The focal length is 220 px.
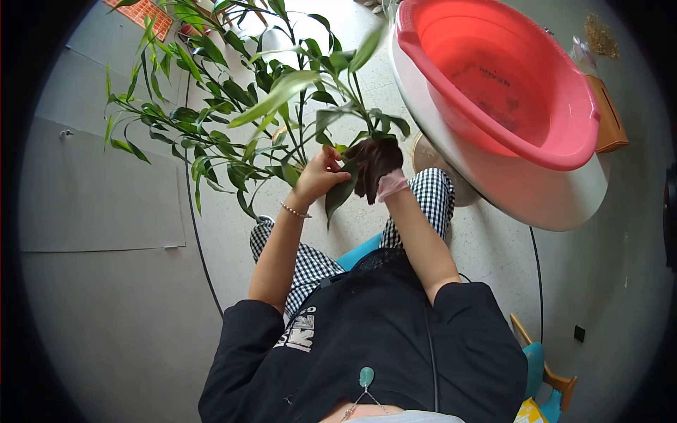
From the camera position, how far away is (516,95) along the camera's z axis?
0.268 metres

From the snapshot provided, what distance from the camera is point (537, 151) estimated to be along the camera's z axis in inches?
6.28

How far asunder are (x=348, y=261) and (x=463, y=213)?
0.710m

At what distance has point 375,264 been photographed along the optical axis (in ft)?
1.662

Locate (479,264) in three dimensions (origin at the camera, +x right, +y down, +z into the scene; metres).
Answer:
(0.682, 0.248, 0.982)

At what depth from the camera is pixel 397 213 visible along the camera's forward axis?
40.8cm

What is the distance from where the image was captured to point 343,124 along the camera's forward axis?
1.138 m

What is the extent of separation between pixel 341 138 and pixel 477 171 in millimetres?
961

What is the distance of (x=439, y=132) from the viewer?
313 mm

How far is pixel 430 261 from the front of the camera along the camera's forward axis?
0.376 meters

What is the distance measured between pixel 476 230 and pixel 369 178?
33.50 inches

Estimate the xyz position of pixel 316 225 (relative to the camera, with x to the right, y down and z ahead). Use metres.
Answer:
(-0.181, 0.041, 1.132)

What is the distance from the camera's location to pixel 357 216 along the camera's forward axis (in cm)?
109.0

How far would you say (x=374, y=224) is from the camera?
107.8 centimetres

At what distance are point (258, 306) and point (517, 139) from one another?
41.8 centimetres

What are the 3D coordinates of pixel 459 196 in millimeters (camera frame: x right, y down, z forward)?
(552, -109, 1004)
